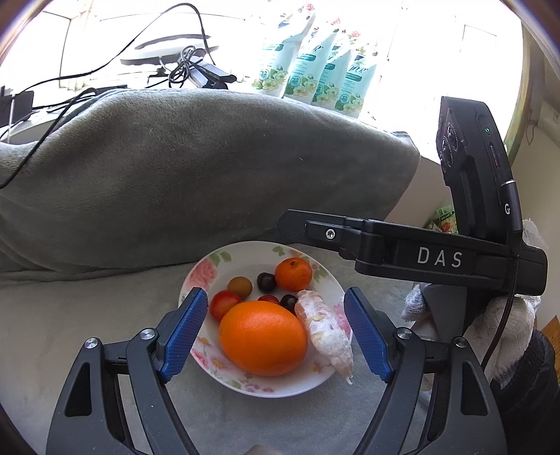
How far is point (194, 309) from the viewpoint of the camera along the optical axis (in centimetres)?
9.4

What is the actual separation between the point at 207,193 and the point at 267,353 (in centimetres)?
15.1

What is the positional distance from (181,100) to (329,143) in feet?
0.53

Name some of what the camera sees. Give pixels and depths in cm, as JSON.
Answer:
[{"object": "mandarin", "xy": [292, 274], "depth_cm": 22.0}, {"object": "big grey cushion", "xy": [175, 168], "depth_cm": 15.9}, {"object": "floral white plate", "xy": [245, 255], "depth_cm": 25.2}, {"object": "brown longan", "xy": [239, 286], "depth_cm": 21.7}]

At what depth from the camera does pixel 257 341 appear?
14.4cm

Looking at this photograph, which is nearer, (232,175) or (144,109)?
(144,109)

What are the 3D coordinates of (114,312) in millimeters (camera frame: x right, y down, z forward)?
(-172, 85, 171)

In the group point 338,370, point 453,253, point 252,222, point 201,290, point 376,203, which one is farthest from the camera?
point 376,203

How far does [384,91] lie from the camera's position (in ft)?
3.33

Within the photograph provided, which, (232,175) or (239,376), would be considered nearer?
(239,376)

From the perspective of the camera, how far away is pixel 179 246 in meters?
0.23

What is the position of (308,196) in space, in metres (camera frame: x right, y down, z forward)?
(0.042, -0.046, 0.271)

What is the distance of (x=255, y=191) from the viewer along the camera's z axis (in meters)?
0.23

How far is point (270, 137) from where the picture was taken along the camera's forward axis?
191 mm

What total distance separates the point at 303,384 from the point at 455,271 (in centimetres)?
15.2

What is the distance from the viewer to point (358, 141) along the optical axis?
9.45 inches

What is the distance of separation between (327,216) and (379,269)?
4.6 centimetres

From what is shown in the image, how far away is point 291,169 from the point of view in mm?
229
